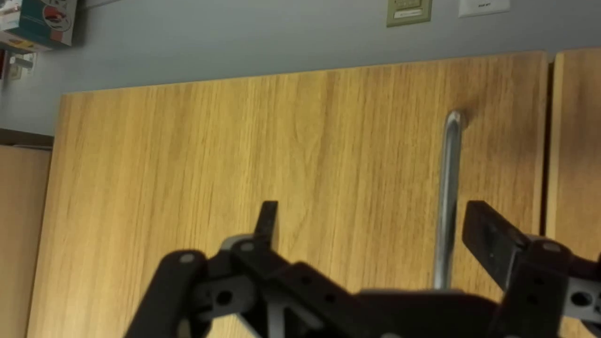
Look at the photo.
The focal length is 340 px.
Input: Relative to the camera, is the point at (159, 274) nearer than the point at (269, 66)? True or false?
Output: true
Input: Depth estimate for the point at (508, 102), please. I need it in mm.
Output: 192
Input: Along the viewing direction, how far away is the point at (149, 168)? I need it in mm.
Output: 321
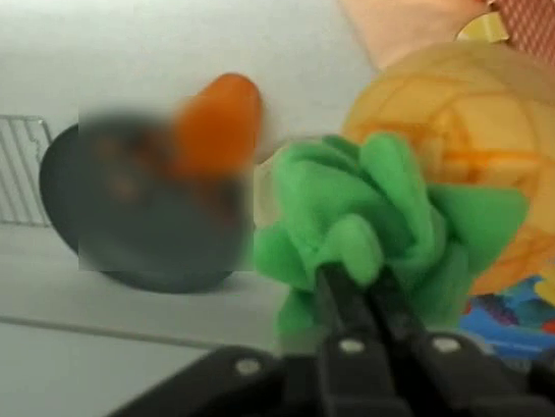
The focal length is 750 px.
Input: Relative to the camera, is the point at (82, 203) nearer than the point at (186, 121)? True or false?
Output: false
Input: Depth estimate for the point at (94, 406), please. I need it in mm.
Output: 820
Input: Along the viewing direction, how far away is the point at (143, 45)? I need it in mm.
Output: 745
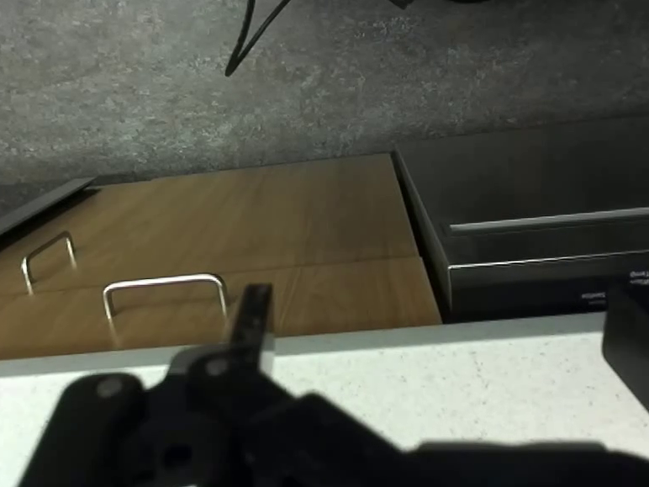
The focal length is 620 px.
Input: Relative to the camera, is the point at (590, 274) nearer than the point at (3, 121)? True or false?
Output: true
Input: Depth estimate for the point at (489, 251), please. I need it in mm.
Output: 482
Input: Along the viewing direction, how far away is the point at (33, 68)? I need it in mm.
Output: 1301
